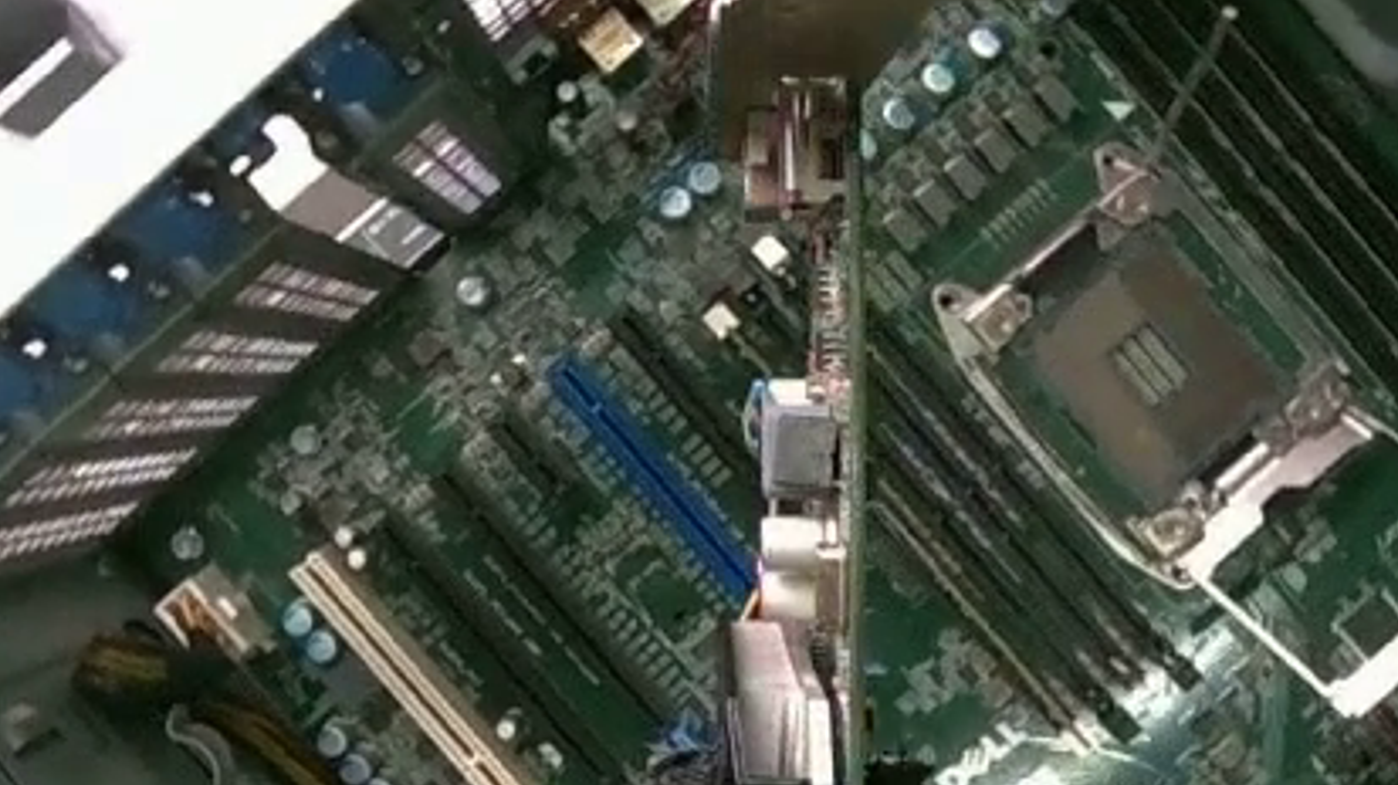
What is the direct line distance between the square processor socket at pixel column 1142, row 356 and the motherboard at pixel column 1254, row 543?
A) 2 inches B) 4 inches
A)
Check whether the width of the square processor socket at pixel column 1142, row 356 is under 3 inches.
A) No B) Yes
B)
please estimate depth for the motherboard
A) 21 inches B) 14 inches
B)
